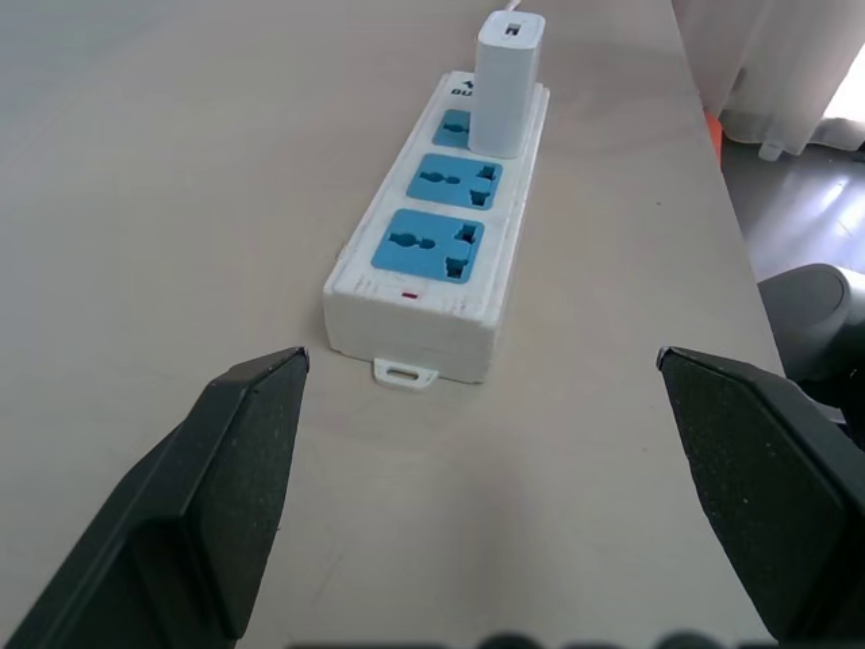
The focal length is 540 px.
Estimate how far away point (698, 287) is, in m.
0.219
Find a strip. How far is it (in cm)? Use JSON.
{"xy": [435, 257], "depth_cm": 18.1}
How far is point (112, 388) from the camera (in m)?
0.172
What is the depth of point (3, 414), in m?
0.164
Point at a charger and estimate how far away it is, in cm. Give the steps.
Pixel: (507, 84)
Opposite edges: (475, 75), (534, 85)
Apparent size = √((534 - 475)² + (85 - 75)²) = 60 px
True size ≈ 2.3 cm
Distance = focal length · true size / apparent size = 540 · 2.3 / 60 = 20.7 cm
